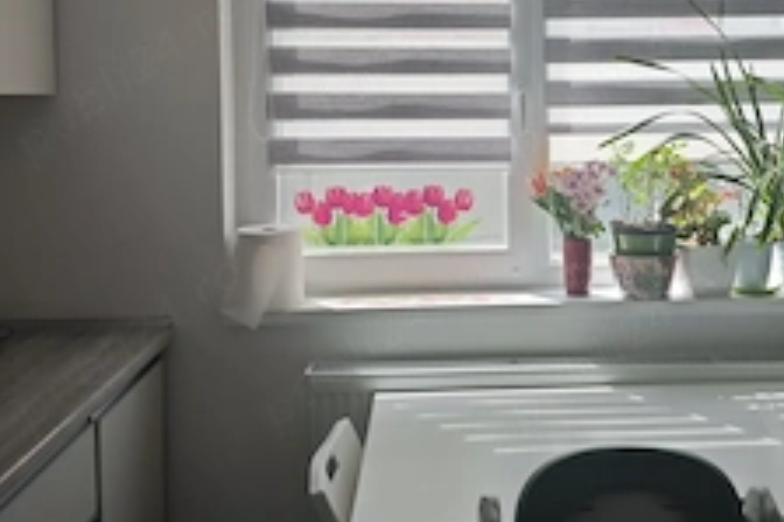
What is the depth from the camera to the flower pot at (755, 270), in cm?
264.9
